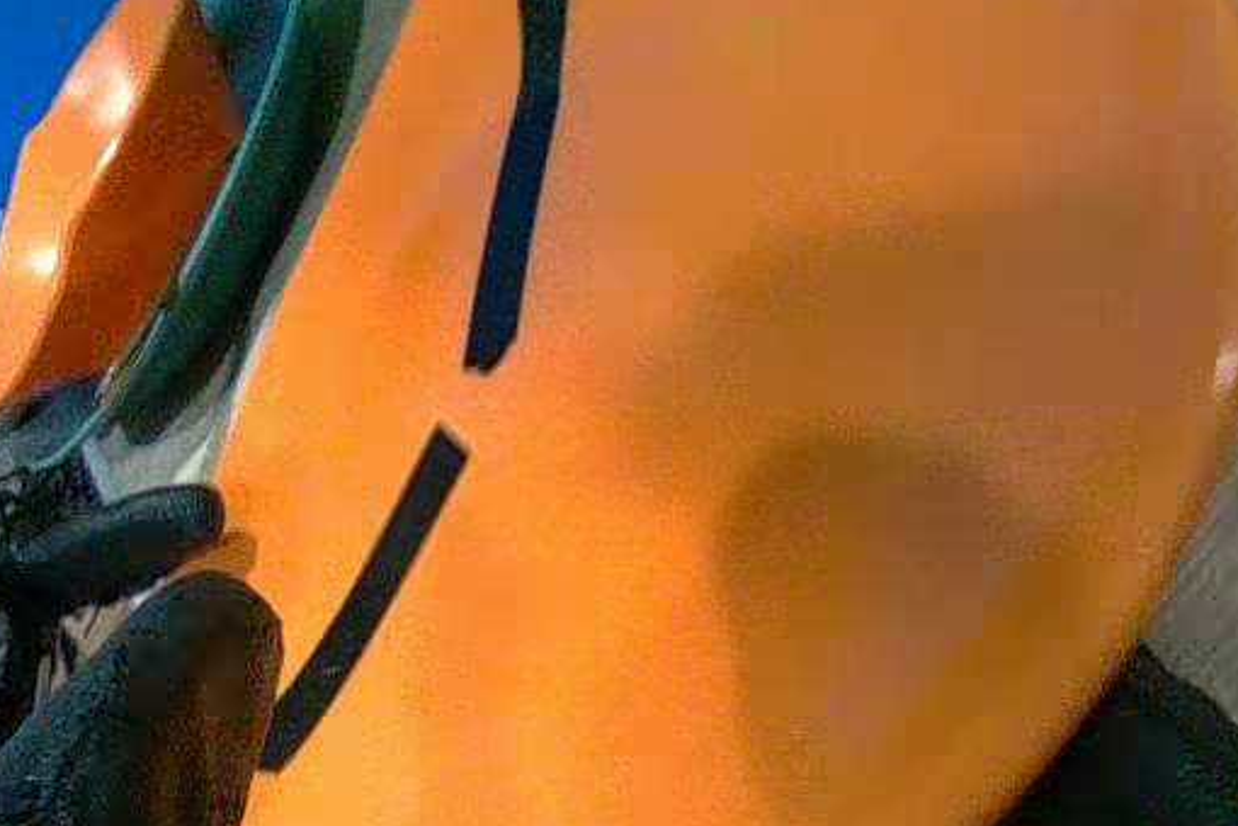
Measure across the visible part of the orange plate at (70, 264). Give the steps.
True size ≈ 14.6 cm
Opposite edges: (0, 406), (198, 11)
Size in the image = sqrt((198 - 0)^2 + (406 - 11)^2) = 442 px
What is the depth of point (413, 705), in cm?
16.4
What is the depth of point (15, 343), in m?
0.32
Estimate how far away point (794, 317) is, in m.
0.11
